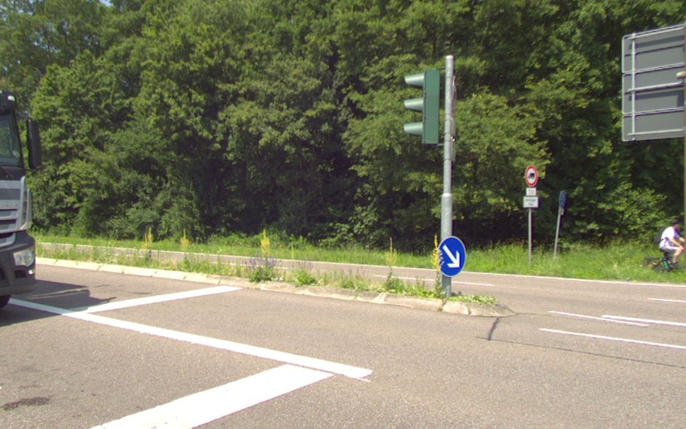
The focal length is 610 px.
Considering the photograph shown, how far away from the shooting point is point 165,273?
1222 cm

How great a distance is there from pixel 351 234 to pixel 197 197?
8780 mm

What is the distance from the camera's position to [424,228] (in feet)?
85.0

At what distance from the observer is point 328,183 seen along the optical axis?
103 feet

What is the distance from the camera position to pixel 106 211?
3747cm

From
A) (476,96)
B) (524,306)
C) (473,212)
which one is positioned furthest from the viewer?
(473,212)

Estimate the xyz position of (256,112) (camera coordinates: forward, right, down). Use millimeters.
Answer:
(28304, -4079, -4665)

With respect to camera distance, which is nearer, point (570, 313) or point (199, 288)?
point (570, 313)

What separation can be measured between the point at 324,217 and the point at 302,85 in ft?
21.4

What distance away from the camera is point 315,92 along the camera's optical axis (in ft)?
95.0

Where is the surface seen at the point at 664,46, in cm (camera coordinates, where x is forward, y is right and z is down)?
(1780, 857, -443)

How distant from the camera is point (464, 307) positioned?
871cm

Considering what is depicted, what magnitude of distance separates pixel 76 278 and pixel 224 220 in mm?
22311

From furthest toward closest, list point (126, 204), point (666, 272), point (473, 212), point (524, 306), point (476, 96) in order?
1. point (126, 204)
2. point (473, 212)
3. point (476, 96)
4. point (666, 272)
5. point (524, 306)

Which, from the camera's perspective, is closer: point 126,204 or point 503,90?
point 503,90

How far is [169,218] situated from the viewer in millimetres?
35369

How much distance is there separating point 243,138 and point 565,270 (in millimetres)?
17557

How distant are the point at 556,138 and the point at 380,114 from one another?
26.4 ft

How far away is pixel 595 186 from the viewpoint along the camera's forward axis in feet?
89.7

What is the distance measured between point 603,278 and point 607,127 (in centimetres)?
1629

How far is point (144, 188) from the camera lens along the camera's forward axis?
36.7 metres

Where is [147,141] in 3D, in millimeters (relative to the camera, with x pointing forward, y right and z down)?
(37579, -12437, -4559)
